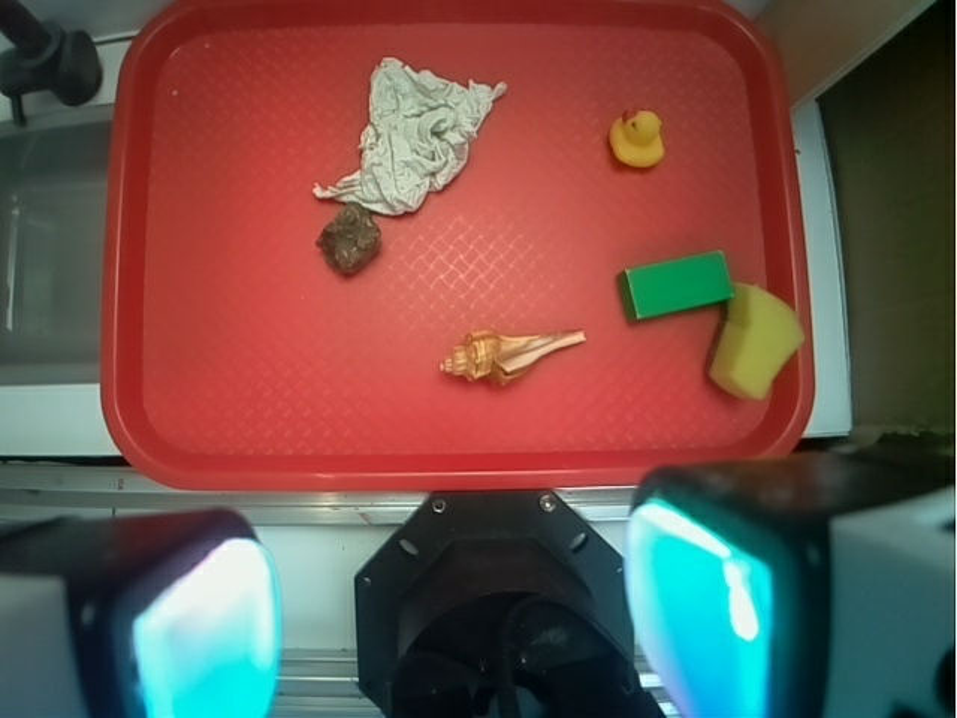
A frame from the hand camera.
(1) Which side edge of the image is the green block at (678,284) not close to, left or right?
Solution: left
(2) If this shot were printed on clear film and looked at from the front, would the yellow rubber duck appear on the left or right of the dark brown rock?
Solution: right
(3) After mirroring the image left-to-right, which would appear higher, the yellow sponge or the yellow rubber duck?
Solution: the yellow rubber duck
(4) For someone standing behind the camera and looking the same way, is the red tray at (225,376) to their left or right?
Solution: left
(5) If a vertical line is drawn on the image halfway between the dark brown rock and the yellow sponge, is the dark brown rock to its left or right?
Solution: left
(6) Is the red tray at (225,376) closer to the image's right edge than to its left edge?
Solution: no
